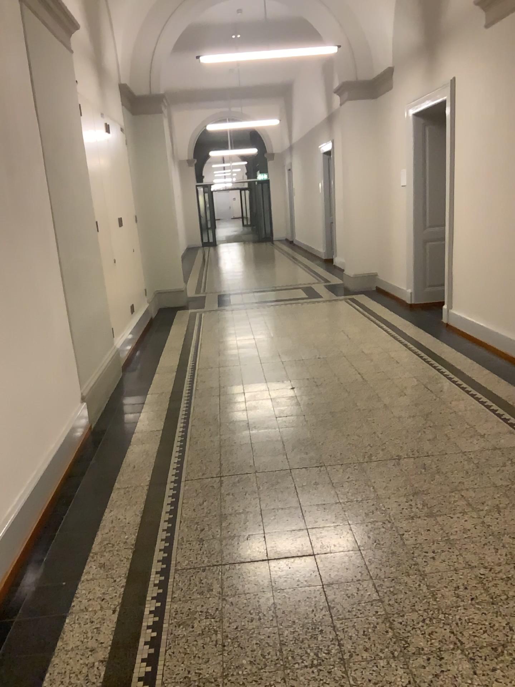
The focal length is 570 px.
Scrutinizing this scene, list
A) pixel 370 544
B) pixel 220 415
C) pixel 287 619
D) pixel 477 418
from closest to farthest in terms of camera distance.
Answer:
pixel 287 619
pixel 370 544
pixel 477 418
pixel 220 415

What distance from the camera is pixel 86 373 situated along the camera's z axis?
13.9 feet

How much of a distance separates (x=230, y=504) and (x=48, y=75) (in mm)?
3074

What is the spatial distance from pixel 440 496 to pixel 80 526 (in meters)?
1.77

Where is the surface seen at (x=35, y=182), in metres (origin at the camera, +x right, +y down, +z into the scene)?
(-1.23, -0.85, 3.19)

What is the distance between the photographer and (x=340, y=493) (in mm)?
2922

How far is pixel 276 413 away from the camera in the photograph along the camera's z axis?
4.03m

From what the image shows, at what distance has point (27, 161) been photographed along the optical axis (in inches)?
123

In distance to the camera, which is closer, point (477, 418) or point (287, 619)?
point (287, 619)

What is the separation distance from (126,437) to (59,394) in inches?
23.4

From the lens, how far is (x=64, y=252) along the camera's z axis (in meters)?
3.88

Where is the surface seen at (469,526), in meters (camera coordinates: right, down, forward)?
(0.95, 0.85, 2.55)

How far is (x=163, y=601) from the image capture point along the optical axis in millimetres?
2225

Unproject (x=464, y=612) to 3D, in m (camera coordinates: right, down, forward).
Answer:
(0.75, 0.99, 2.06)

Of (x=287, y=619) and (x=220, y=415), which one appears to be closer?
(x=287, y=619)

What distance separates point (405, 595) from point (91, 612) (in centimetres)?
120

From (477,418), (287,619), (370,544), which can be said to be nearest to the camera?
(287,619)

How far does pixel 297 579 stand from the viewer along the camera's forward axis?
2.29 meters

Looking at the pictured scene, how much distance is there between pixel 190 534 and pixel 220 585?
42 centimetres

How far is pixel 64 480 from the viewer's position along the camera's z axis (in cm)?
322

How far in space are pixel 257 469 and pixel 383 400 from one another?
1.32 m

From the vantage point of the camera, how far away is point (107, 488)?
10.3 ft

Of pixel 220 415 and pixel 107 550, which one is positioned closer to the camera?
pixel 107 550
